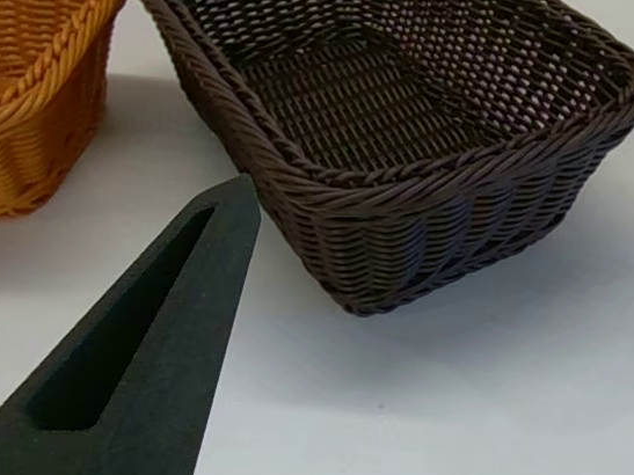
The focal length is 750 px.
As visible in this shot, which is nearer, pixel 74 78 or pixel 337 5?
pixel 74 78

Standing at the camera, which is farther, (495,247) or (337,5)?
(337,5)

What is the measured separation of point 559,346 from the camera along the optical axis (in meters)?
0.40

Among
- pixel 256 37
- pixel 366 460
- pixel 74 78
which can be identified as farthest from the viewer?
pixel 256 37

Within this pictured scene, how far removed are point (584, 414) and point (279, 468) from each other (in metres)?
0.15

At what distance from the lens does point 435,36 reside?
57.0cm

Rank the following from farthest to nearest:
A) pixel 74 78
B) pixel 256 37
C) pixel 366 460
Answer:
pixel 256 37
pixel 74 78
pixel 366 460

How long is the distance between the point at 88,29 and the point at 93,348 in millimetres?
442

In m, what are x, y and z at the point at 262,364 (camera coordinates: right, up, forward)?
(-0.026, -0.067, 0.410)

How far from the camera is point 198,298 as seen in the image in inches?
3.95

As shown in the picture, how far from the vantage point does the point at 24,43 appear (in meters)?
0.61

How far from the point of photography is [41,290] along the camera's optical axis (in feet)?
1.54

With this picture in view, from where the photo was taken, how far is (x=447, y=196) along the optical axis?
1.152ft

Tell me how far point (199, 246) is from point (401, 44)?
533 millimetres

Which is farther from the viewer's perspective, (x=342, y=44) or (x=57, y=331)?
(x=342, y=44)

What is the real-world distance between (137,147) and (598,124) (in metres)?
0.33

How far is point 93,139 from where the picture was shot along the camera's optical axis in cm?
57.6

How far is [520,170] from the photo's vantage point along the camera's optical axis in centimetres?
36.2

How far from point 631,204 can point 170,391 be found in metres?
0.45

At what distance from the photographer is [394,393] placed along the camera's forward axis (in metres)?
0.39

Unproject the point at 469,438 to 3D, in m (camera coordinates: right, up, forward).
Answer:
(0.075, -0.098, 0.361)

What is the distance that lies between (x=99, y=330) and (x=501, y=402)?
1.026ft

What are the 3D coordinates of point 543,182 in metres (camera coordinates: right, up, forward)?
(0.123, 0.030, 0.393)
